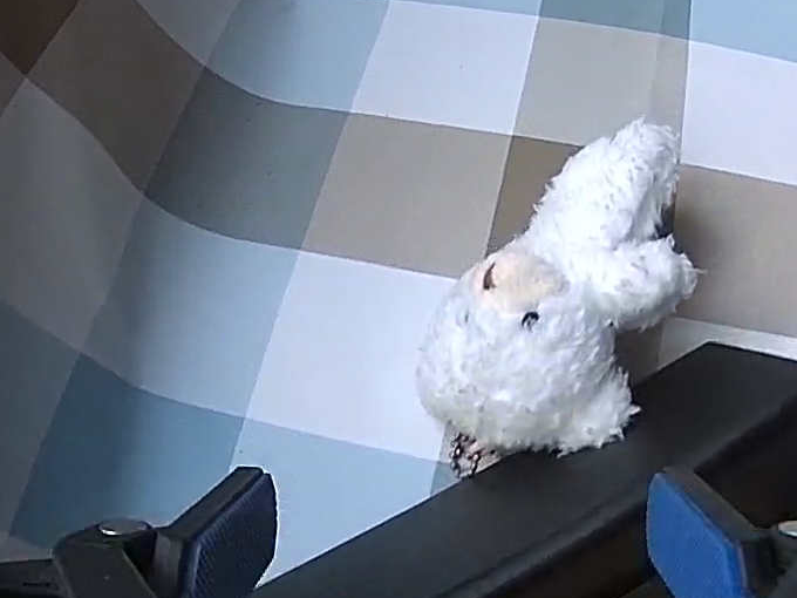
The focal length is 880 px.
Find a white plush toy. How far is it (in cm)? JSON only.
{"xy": [520, 366], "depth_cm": 21.8}
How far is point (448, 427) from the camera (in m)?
0.258
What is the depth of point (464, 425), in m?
0.231
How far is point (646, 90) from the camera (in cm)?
31.6
